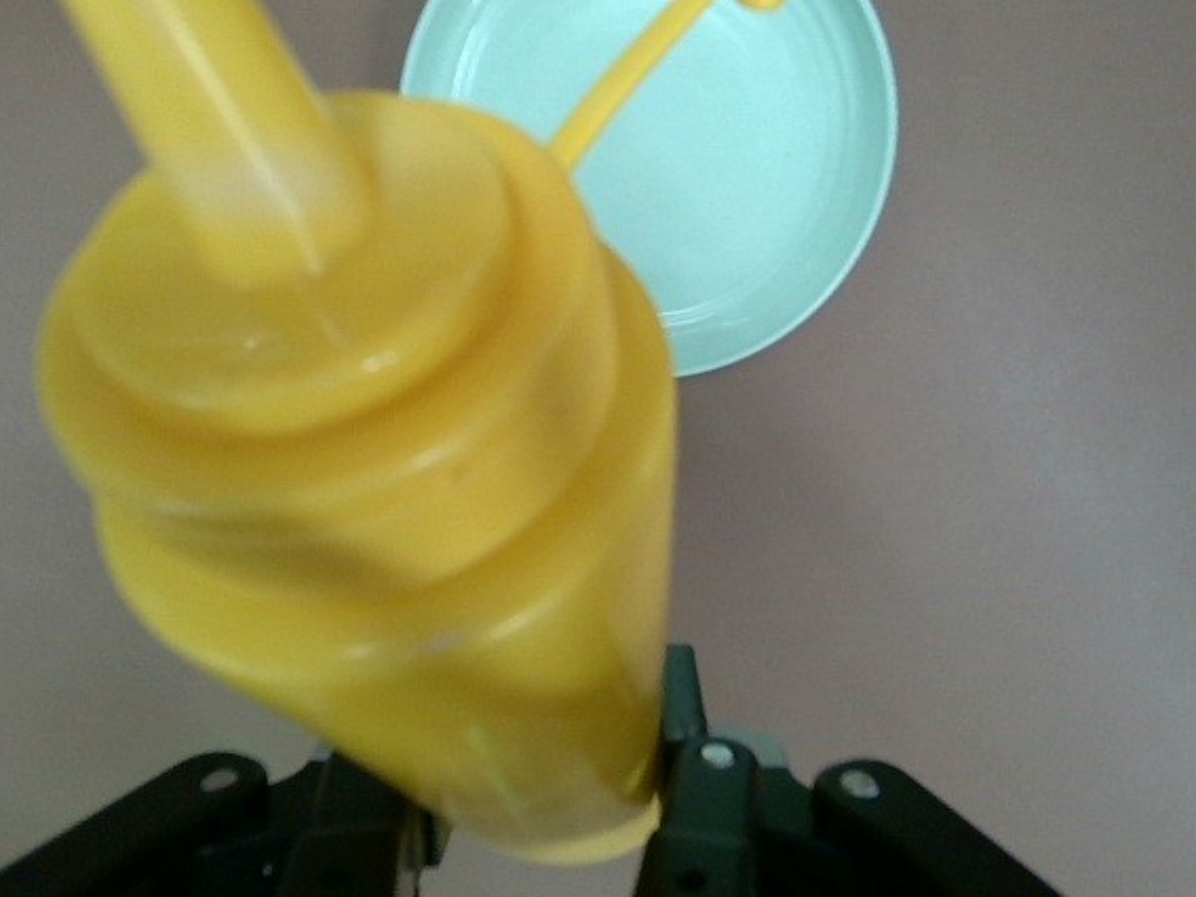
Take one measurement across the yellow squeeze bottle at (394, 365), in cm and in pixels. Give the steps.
True span: about 5.1 cm
Edges: (40, 389), (665, 348)
Apparent span = sqrt((665 - 40)^2 + (389 - 348)^2) = 626 px
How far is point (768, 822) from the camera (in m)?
0.107
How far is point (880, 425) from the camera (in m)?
0.412
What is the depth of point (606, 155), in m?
0.348
